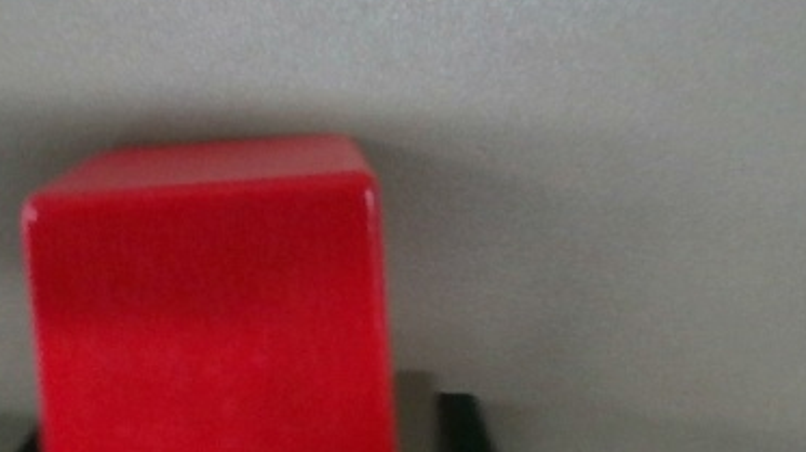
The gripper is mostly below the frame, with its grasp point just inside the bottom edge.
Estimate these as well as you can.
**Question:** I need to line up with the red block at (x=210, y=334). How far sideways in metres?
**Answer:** 0.004 left

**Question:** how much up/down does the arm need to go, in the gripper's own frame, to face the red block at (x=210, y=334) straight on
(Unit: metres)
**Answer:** 0.038 up

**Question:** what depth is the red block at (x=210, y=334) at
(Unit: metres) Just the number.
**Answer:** 0.112

